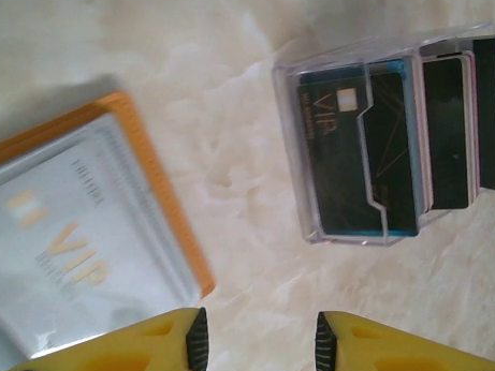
Query: am i left of the seated card seen at (41,257)
Reply YES or NO.
Result: NO
Query: Lateral offset direction of the card holder seen at (154,199) relative to the TCP: left or right?
Result: left
Query: Is the card holder seen at (154,199) beyond where the jaws end up after a 0.05 metres advance along their pointing direction? Reply YES or NO.
Result: YES
Query: How much approach distance remains between the fingertips and the seated card seen at (41,257)?
Result: 0.048 metres
